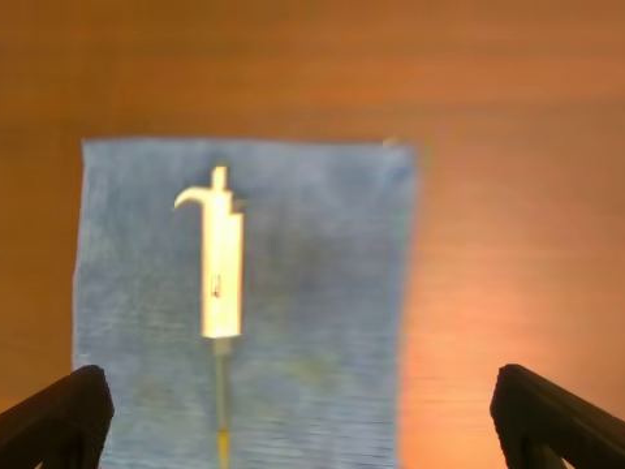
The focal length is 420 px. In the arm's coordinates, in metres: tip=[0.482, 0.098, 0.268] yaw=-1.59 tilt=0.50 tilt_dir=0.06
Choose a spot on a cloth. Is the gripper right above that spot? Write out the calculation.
Cloth: at (326, 261)
Where the gripper would land: (323, 286)
Error right in the image ≈ 0.002 m
Error up in the image ≈ 0.022 m
Image right, in the arm's axes = (cos(yaw), sin(yaw)) = (cos(-1.59), sin(-1.59)) = (-0.019, -1.000)
Image up, in the arm's axes = (-sin(yaw), cos(yaw)) = (1.000, -0.019)
Move = error right · image right + error up · image up = 0.002 · (-0.019, -1.000) + 0.022 · (1.000, -0.019) = (0.022, -0.002) m
Target = tip + move = (0.482, 0.098) + (0.022, -0.002) = (0.504, 0.096) m
Length of the move = √(0.022² + (-0.002)²) = 0.022 m
Lined up (within 0.02 m)? 0.022 ≥ 0.02, so no
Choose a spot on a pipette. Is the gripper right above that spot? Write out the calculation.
Pipette: at (222, 267)
Where the gripper would land: (323, 286)
Error right in the image ≈ -0.083 m
Error up in the image ≈ 0.015 m
Image right, in the arm's axes = (cos(yaw), sin(yaw)) = (cos(-1.59), sin(-1.59)) = (-0.019, -1.000)
Image up, in the arm's axes = (-sin(yaw), cos(yaw)) = (1.000, -0.019)
Move = error right · image right + error up · image up = -0.083 · (-0.019, -1.000) + 0.015 · (1.000, -0.019) = (0.017, 0.083) m
Target = tip + move = (0.482, 0.098) + (0.017, 0.083) = (0.499, 0.181) m
Length of the move = √(0.017² + 0.083²) = 0.085 m
Lined up (within 0.02 m)? 0.085 ≥ 0.02, so no
